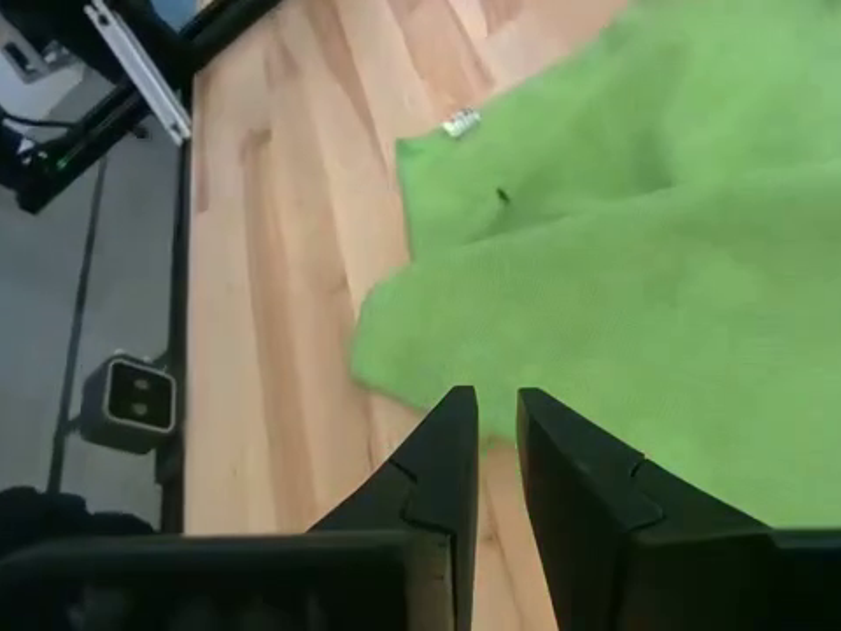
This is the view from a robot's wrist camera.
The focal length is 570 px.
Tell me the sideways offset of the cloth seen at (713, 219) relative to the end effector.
Right: 9.5 cm
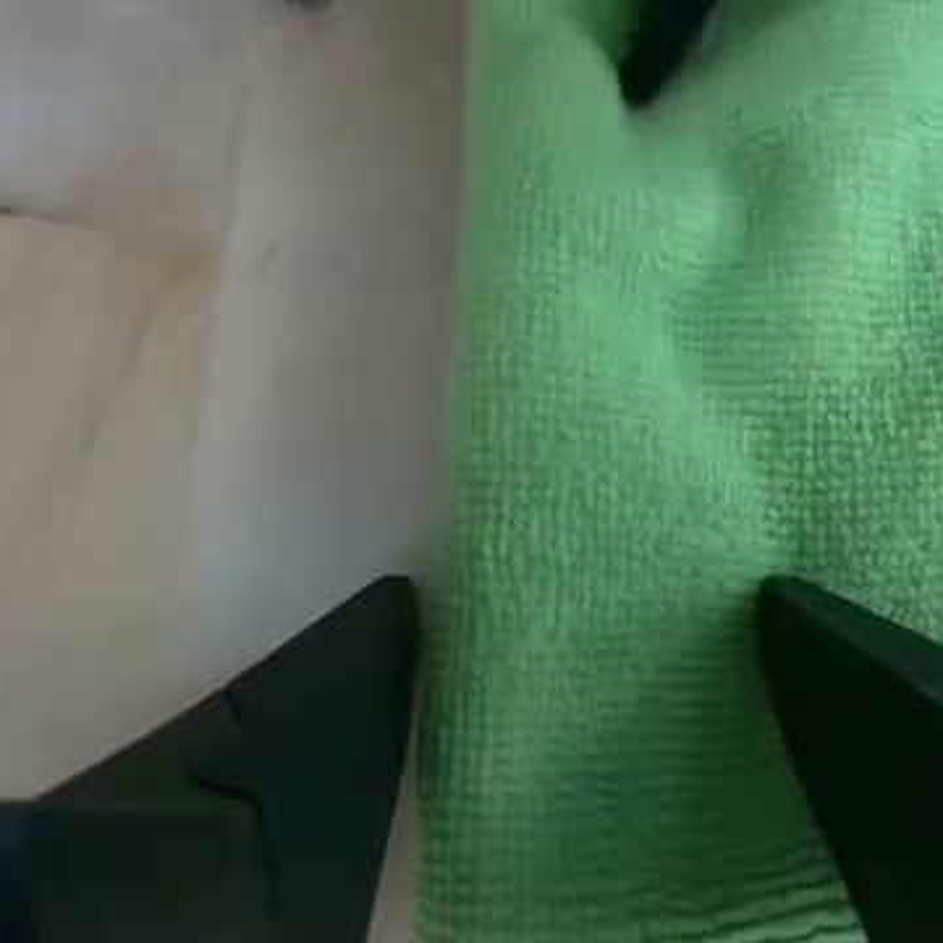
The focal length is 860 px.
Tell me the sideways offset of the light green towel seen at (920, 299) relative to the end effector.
Right: 3.9 cm
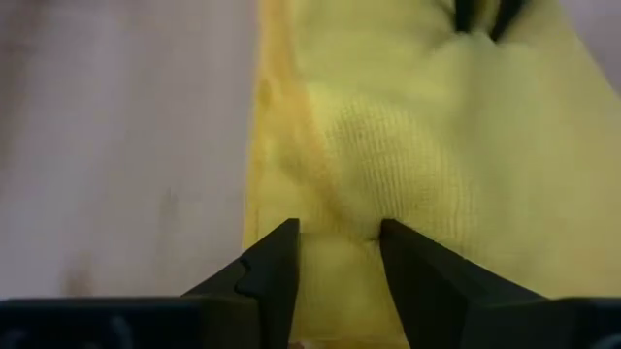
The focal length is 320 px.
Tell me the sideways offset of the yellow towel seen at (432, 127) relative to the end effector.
Right: 3.5 cm
